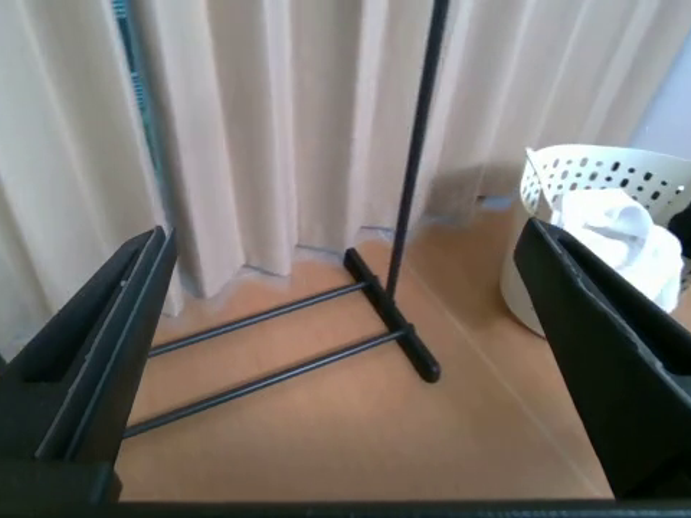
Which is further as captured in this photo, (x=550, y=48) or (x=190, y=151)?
(x=550, y=48)

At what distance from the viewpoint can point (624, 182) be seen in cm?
115.4

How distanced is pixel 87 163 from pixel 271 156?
0.339 meters

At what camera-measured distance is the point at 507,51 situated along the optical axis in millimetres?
1052

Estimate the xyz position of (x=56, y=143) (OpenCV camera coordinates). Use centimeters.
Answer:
(-49.6, -20.0, 77.5)

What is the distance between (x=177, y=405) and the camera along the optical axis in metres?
0.934

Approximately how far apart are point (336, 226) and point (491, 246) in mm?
464

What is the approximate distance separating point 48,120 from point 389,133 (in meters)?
0.706

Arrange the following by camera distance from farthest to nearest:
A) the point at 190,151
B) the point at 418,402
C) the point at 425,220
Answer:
the point at 425,220 > the point at 418,402 > the point at 190,151

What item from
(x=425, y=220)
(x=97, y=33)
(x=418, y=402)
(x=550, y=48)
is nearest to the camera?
(x=97, y=33)

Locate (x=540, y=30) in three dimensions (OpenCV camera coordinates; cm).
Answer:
(43.1, -50.9, 107.9)

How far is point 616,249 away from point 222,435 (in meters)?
0.790

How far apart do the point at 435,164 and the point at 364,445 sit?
0.715 meters

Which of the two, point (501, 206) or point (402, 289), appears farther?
point (501, 206)

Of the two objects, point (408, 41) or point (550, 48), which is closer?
point (408, 41)

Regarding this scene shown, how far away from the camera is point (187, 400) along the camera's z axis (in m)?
0.943

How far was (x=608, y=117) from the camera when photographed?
55.98 inches

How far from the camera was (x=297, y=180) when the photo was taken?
1.106 meters

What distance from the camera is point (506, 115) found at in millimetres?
1218

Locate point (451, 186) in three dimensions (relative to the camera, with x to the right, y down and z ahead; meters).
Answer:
(0.284, -0.199, 1.310)

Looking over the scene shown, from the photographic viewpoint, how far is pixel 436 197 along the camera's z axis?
1.338m

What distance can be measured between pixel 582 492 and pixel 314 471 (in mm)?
474

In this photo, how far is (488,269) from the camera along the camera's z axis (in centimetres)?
128.2
